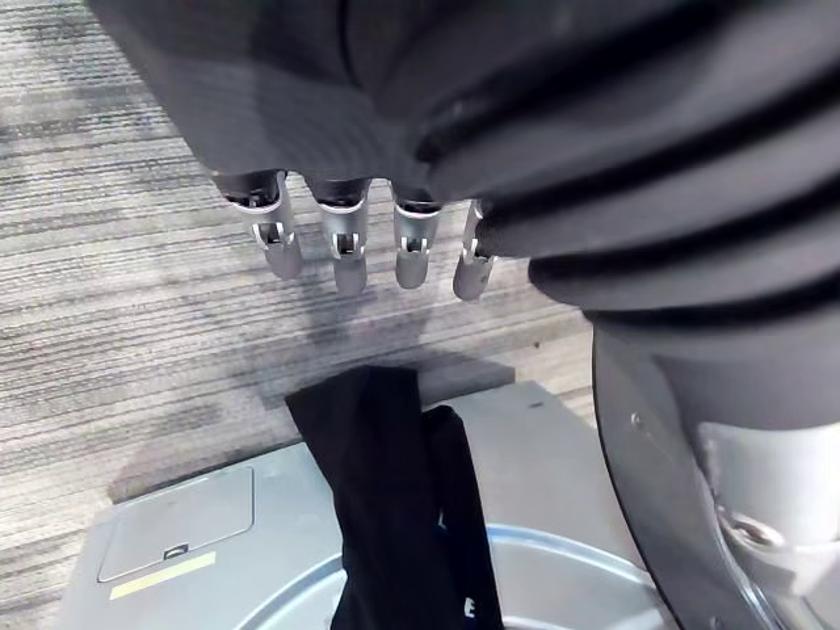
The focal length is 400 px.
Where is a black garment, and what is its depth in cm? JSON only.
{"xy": [383, 504], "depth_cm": 34.7}
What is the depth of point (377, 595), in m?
0.296
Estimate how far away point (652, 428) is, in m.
0.168
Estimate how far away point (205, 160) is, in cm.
8.4
